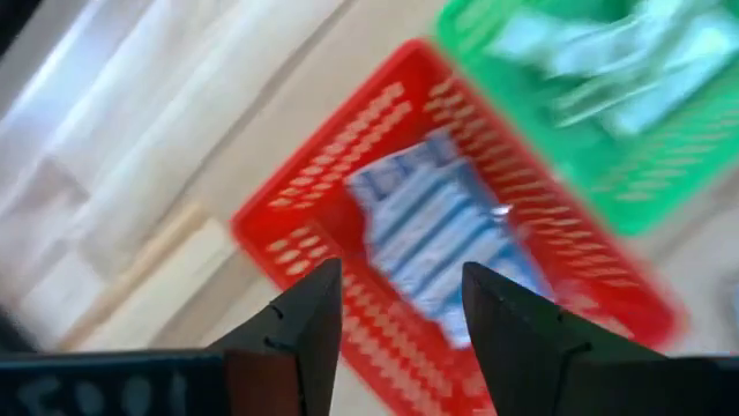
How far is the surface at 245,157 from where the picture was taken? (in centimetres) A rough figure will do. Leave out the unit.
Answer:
21
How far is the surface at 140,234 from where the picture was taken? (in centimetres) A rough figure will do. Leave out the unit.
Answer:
23
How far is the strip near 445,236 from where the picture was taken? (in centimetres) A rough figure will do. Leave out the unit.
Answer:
20
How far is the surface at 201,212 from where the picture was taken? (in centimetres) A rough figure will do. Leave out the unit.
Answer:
22
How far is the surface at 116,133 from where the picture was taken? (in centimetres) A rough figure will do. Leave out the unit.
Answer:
22
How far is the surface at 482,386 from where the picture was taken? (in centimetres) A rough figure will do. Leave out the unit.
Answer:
19
